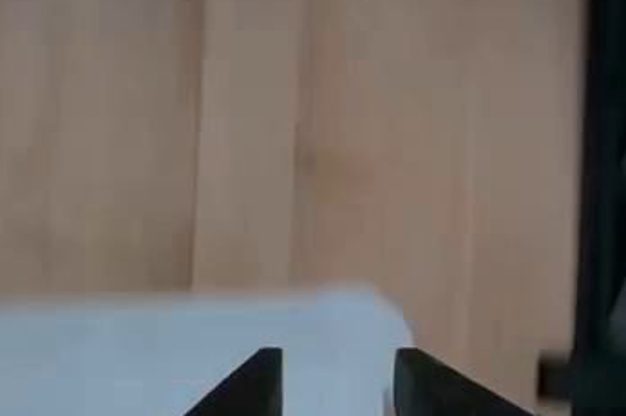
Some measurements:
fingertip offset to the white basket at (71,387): left: 0.113 metres, down: 0.087 metres, forward: 0.141 metres
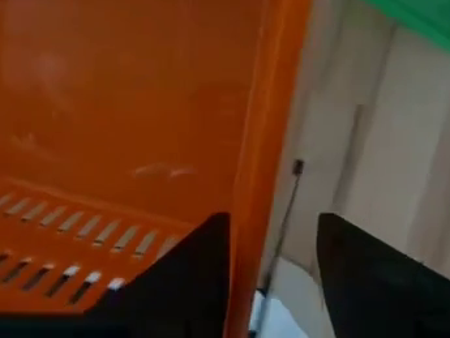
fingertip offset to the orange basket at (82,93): left: 0.077 metres, up: 0.022 metres, forward: 0.078 metres
